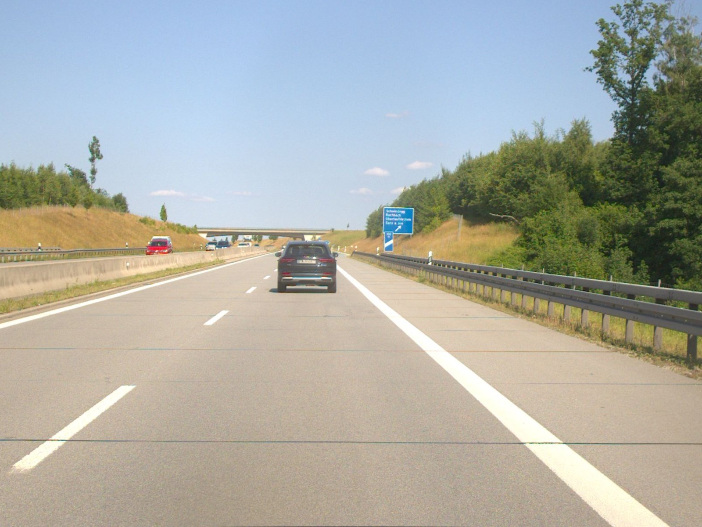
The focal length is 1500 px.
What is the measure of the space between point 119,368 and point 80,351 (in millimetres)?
2543

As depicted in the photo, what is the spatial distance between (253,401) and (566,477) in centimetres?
505

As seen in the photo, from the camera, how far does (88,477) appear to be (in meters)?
9.71

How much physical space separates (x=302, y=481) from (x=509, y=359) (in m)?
10.4

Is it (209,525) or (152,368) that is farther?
(152,368)

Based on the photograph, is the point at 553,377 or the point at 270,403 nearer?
the point at 270,403

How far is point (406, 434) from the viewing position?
474 inches

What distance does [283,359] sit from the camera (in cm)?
1924

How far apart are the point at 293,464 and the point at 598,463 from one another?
2.13 metres

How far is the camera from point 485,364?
19011 millimetres

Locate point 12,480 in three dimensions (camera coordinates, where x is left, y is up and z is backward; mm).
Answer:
(2157, -1373, -9577)

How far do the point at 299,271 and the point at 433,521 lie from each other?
116 feet

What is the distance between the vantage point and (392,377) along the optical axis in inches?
672

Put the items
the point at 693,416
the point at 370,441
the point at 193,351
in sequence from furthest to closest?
the point at 193,351 → the point at 693,416 → the point at 370,441

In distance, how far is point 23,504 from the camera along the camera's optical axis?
880 cm

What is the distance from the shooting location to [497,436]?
12.0m

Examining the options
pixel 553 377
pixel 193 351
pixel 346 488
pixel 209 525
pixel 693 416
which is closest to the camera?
pixel 209 525

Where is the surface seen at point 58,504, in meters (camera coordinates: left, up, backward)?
(1.69, -1.38, -8.65)

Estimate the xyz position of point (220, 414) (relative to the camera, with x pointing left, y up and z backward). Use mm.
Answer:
(1154, -1327, -13304)

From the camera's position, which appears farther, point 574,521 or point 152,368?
point 152,368

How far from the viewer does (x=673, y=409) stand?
1404cm

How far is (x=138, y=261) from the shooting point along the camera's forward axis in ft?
197

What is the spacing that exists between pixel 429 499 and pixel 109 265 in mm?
43172
